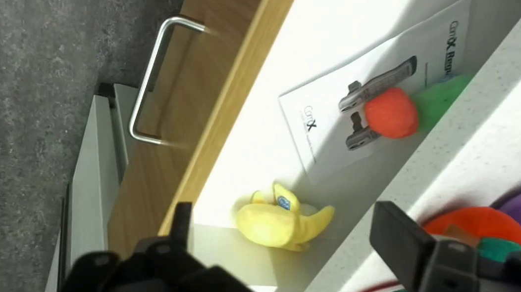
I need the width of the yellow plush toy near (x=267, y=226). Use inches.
About 3.9 in.
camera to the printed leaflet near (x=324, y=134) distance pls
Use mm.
434 mm or so.
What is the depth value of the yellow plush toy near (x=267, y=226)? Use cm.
It's 43.4 cm away.
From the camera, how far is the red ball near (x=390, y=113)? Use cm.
That's 40.8 cm.
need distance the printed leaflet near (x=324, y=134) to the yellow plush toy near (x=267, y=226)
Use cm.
13.0 cm or so.
